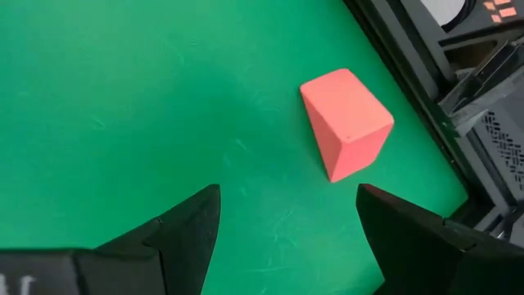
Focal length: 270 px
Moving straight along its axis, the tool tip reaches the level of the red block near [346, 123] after 2.7cm.
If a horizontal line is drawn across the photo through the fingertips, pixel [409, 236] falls below it.
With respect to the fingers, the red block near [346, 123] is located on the right.
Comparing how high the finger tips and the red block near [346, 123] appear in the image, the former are lower.
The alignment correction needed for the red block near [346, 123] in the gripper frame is 2.9cm to the right and 2.3cm up.
